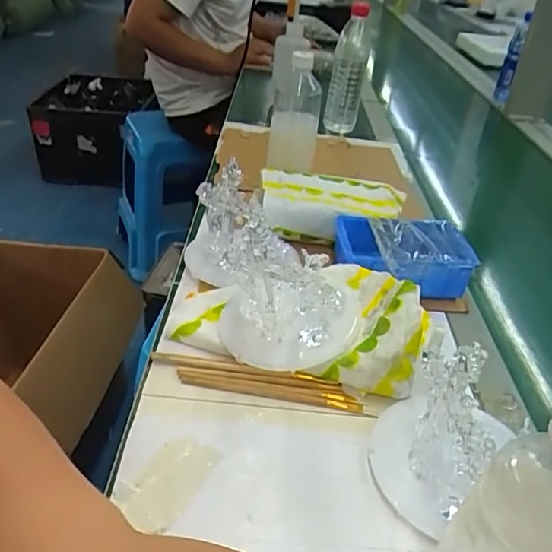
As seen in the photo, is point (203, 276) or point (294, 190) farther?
point (294, 190)

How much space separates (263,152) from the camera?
3.198ft

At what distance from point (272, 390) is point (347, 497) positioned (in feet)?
0.361

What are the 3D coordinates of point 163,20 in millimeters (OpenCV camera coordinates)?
(-304, -694, 1430)

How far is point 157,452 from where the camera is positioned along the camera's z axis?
0.396m

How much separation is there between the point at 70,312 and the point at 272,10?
4.305 feet

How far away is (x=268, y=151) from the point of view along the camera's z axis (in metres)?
0.961

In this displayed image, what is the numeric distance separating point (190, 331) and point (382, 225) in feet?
0.832

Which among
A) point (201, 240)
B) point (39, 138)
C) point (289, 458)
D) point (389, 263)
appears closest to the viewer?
point (289, 458)

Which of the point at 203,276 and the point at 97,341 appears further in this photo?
the point at 97,341

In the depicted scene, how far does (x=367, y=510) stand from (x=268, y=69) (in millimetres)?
1307

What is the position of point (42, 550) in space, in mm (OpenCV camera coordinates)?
(-91, 107, 206)

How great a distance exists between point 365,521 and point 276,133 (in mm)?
662

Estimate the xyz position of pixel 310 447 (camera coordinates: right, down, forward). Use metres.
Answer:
(0.027, 0.135, 0.414)

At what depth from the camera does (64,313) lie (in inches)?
48.89

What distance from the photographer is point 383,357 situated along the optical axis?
447 mm

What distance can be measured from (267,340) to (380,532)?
181mm

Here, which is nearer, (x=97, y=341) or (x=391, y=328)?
(x=391, y=328)

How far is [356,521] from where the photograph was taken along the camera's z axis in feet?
1.201

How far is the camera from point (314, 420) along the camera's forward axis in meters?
0.439

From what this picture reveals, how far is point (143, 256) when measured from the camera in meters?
1.918

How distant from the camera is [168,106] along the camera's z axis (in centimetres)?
170.3

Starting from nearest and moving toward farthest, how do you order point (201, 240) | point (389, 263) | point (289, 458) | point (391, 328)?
point (289, 458) → point (391, 328) → point (389, 263) → point (201, 240)
